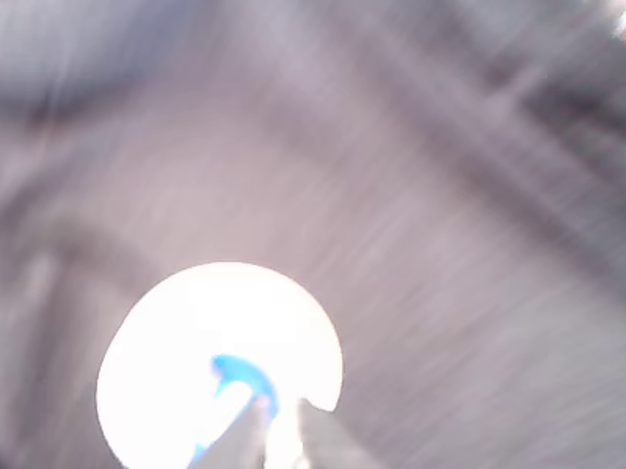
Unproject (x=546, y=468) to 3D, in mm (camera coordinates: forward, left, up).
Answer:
(328, -104, -105)

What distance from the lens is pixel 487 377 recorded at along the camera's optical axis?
1.149ft

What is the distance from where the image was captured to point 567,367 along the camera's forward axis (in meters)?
0.36

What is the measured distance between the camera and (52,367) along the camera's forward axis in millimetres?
318

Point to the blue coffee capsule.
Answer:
(239, 377)

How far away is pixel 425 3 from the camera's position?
0.46 m

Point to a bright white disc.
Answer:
(168, 380)

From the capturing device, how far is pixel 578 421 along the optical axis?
342 mm

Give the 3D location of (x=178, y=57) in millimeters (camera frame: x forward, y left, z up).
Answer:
(429, 82, 108)

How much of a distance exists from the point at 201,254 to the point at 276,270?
40 millimetres

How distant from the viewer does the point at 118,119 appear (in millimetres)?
405

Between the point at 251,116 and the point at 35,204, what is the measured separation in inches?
5.29

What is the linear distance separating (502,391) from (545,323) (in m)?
0.05

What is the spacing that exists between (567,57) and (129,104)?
26.8cm

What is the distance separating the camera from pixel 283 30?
0.44m

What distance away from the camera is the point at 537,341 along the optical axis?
14.33 inches
